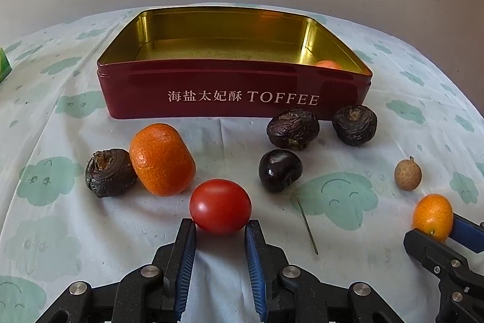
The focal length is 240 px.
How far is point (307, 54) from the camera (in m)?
0.29
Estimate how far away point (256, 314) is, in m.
0.10
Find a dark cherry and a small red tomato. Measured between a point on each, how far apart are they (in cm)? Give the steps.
Dark cherry: pixel (280, 166), depth ≈ 13.8 cm
Small red tomato: pixel (220, 207), depth ≈ 11.1 cm
Gap in the image plane ≈ 4.0 cm
Depth gap = 13.8 − 11.1 = 2.7 cm
Distance = √(gap in the image plane² + depth gap²) = √(4.0² + 2.7²) = 4.8 cm
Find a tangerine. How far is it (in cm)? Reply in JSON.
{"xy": [162, 161], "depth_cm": 11.9}
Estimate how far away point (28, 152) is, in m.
0.16
